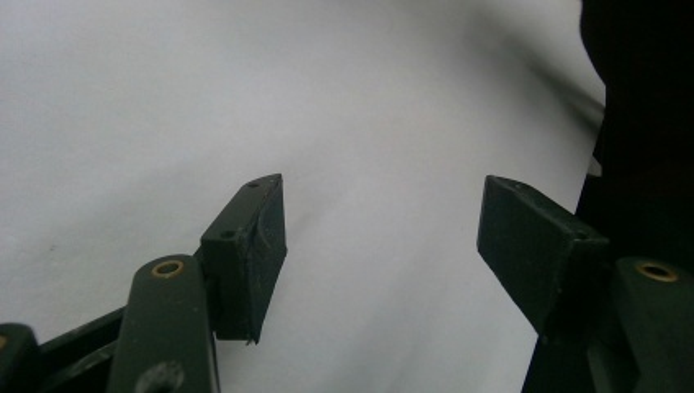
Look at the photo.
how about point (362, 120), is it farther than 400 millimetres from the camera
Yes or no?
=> no
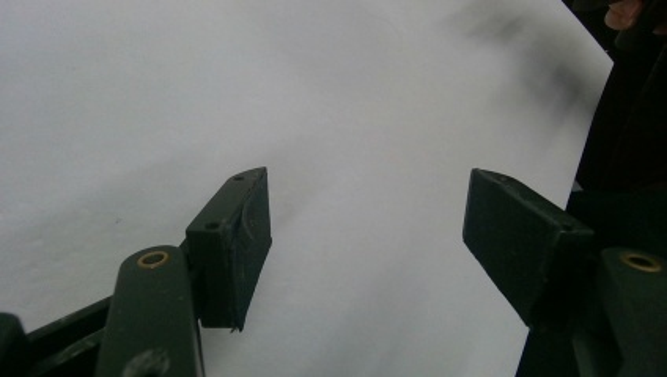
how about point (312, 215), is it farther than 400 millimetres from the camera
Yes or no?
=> no
